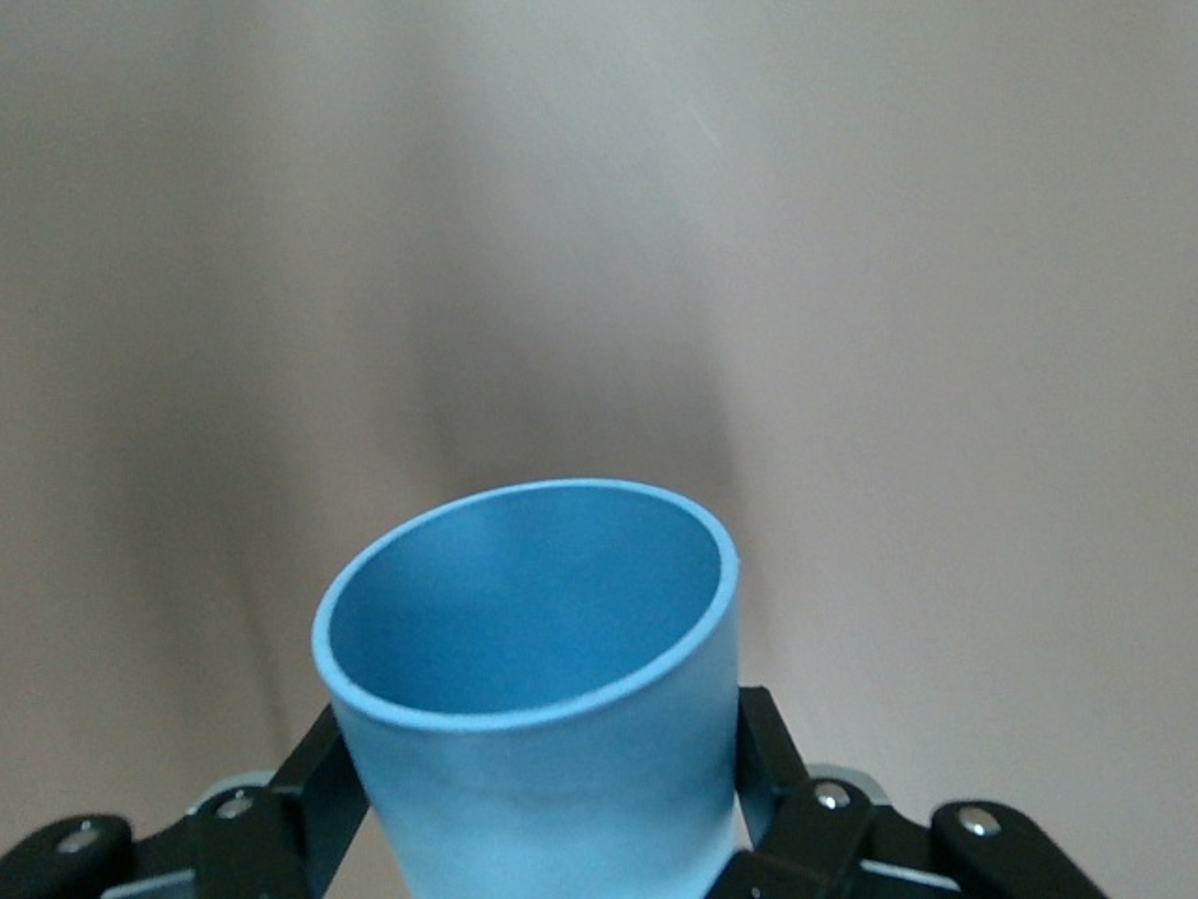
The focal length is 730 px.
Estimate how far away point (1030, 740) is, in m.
0.23
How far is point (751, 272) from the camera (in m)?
0.26
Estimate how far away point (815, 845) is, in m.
0.10
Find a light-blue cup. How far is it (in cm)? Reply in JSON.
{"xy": [526, 650], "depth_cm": 17.8}
